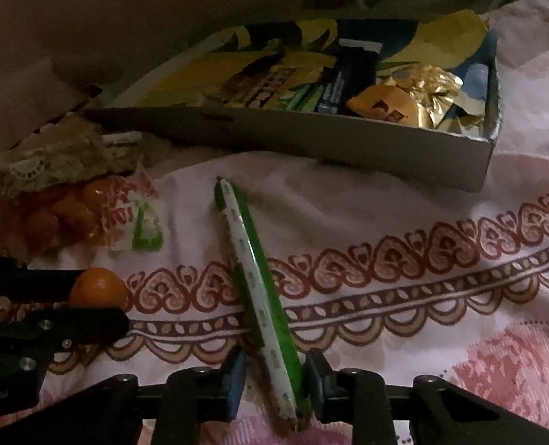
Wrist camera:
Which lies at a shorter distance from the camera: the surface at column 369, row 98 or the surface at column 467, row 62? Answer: In the comparison between the surface at column 369, row 98 and the surface at column 467, row 62, the closer to the camera is the surface at column 369, row 98.
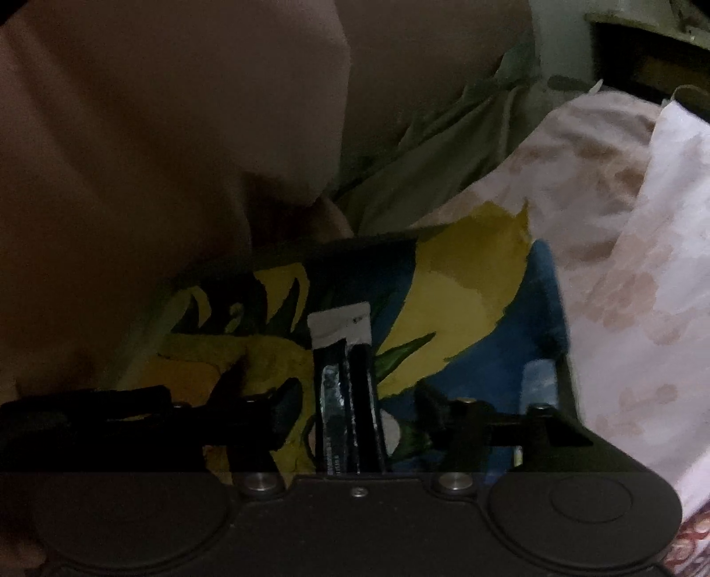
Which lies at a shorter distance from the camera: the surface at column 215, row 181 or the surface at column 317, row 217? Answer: In the comparison between the surface at column 215, row 181 and the surface at column 317, row 217, the closer to the camera is the surface at column 215, row 181.
